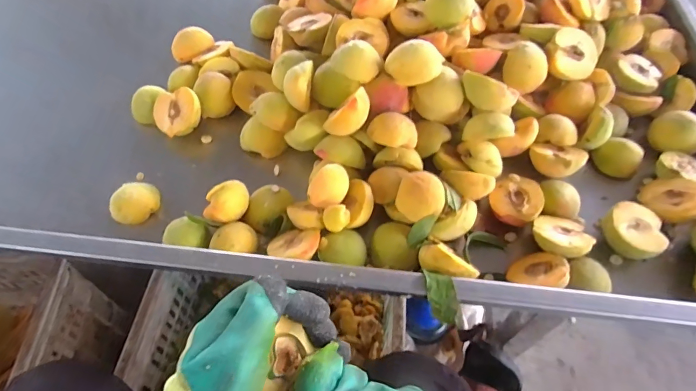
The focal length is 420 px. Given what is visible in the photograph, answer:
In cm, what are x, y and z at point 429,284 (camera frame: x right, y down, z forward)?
(7.9, 8.6, 40.3)

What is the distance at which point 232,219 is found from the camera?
0.477m

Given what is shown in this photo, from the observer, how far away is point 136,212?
1.640 feet

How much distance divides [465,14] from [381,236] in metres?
0.330

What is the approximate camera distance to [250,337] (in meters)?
0.237

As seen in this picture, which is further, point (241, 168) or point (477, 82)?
point (241, 168)

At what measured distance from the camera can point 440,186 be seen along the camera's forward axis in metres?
0.456

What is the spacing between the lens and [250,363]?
23.1 cm

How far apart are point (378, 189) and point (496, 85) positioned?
0.187 meters

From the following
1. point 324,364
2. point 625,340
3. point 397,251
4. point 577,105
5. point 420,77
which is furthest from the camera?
point 625,340

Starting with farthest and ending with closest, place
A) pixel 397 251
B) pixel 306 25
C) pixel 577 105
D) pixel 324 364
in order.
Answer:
pixel 306 25
pixel 577 105
pixel 397 251
pixel 324 364

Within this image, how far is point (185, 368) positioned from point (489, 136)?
0.416 meters

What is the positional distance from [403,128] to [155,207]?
317mm

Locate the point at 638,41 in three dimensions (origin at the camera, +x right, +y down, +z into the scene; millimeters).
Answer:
(438, -232, 629)

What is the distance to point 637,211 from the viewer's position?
47.2 cm

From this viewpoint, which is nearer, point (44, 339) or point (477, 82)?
point (477, 82)

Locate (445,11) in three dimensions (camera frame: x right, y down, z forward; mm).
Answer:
(133, -252, 573)

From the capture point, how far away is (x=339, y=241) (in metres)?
0.460

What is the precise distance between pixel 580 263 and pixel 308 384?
34.3 cm

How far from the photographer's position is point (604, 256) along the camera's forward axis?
0.484 metres

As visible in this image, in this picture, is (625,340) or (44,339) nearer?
(44,339)

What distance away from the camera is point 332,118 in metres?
0.502

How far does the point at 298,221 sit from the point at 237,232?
0.070 metres
